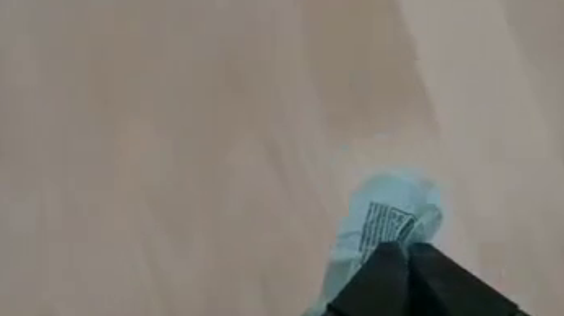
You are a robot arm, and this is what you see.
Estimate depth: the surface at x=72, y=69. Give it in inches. around 9.4 in
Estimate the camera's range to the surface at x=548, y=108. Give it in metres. around 0.217 m
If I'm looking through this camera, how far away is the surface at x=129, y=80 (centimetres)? around 23.5 cm
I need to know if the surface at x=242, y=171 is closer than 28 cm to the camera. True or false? true
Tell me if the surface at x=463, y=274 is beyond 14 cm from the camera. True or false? false
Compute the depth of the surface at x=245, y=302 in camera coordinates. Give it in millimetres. around 197 mm
